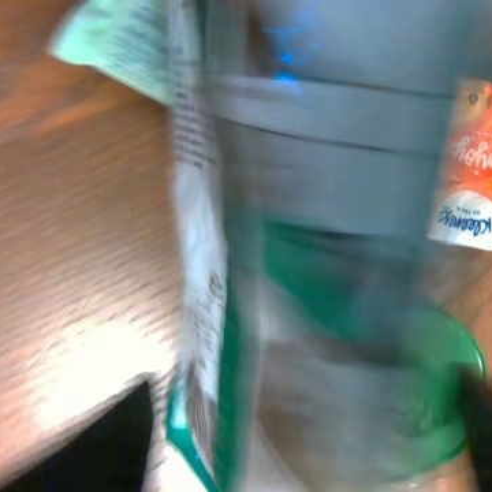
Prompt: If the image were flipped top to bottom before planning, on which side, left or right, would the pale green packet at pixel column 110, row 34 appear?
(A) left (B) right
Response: A

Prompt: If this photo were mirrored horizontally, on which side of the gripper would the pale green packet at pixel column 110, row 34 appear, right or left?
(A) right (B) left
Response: A

